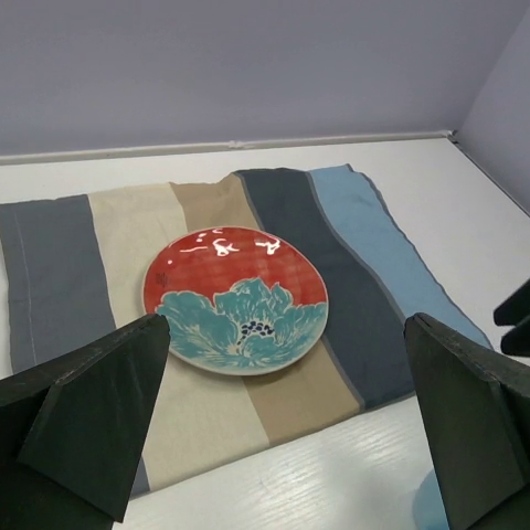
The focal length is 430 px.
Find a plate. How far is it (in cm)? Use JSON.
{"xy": [240, 297], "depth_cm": 52.5}
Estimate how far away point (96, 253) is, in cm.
51.1
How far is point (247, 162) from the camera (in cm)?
72.4
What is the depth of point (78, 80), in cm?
58.1
